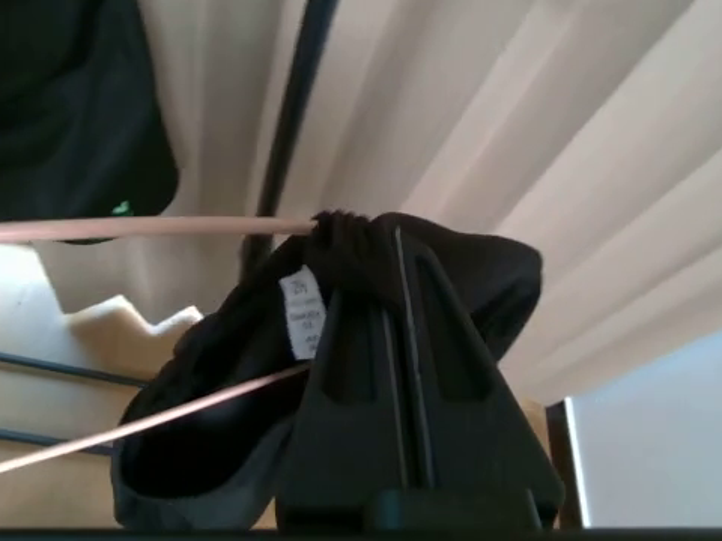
What is the distance between the camera and the surface at x=563, y=102, in cm? A rough figure will do. -> 62
What is the distance between the camera and the surface at x=121, y=146, in cm? A rough figure will do. -> 55
What is the distance between the camera and the surface at x=173, y=272, in cm? A rough figure will do. -> 109
What is the distance between the camera and the surface at x=667, y=274, in cm? A rough figure will do. -> 91
What is the distance between the camera and the surface at x=56, y=435, in cm? A rough figure will do. -> 107
What is the distance between the camera and the surface at x=131, y=332, in cm? A rough figure will do. -> 126
The surface at x=585, y=367 — depth, in cm? A rough figure will do. -> 127
